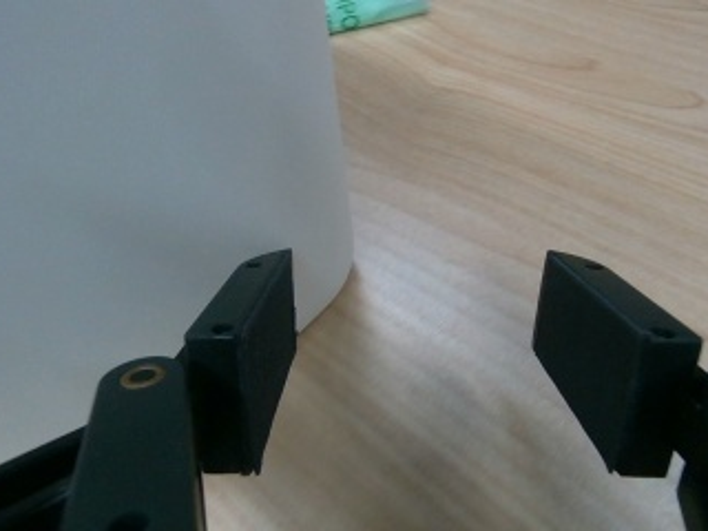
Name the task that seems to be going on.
Possibly reaching to grasp something on a table
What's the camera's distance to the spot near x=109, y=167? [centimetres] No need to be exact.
7
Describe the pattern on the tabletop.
It has a light wood-grain pattern.
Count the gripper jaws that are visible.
There are two gripper jaws in view.
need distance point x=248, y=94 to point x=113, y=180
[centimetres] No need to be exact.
3
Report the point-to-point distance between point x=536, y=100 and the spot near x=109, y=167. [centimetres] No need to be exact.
17
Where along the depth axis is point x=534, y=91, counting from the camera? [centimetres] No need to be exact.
19
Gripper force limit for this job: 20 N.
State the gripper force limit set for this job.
20 N
